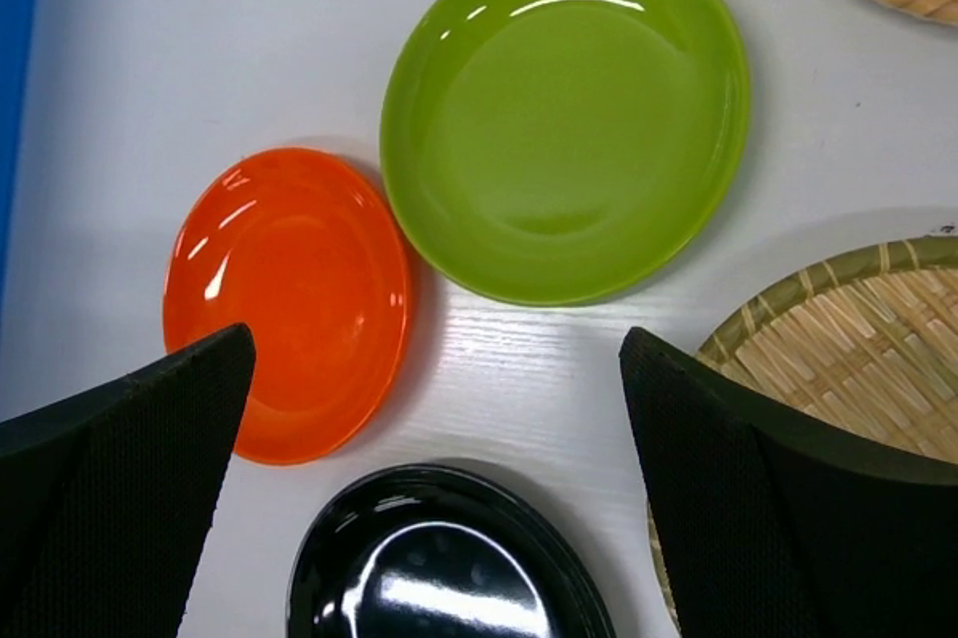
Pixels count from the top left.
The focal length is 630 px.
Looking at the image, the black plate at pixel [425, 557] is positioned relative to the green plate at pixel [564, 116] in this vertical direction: down.
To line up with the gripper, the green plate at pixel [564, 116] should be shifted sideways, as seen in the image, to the left.
